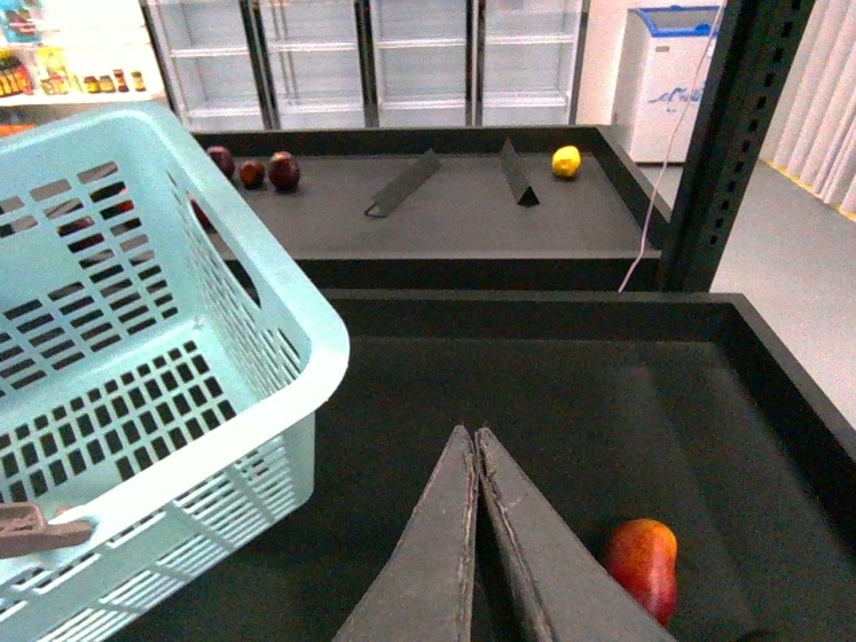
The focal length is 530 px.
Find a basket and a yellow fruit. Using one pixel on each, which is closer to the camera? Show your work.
Basket: at (269, 268), depth: about 25.6 cm
Yellow fruit: at (569, 161), depth: about 127.5 cm
Comparison: 25.6 < 127.5
Closer to the camera: basket
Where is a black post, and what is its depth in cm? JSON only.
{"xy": [722, 149], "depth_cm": 66.2}
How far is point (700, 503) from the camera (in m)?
0.56
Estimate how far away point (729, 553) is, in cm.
51.2
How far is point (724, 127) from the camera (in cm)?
65.7
